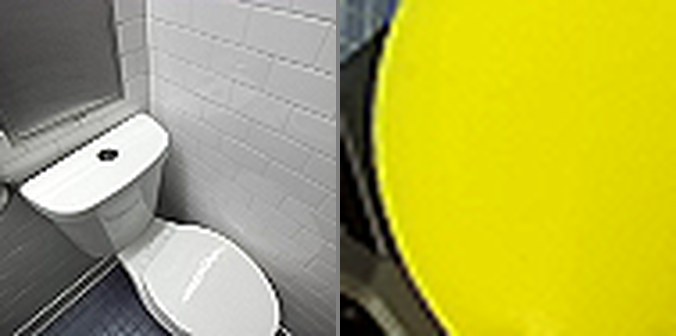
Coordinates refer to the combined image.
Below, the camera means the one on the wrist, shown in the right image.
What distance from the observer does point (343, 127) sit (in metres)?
0.539

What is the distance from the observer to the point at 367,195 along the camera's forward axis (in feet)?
1.728

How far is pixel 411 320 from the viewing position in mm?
331

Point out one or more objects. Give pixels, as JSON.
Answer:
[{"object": "yellow sponge", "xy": [641, 121]}]

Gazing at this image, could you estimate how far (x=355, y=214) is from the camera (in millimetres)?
535

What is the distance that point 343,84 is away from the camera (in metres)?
0.533

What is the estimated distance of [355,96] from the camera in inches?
20.52
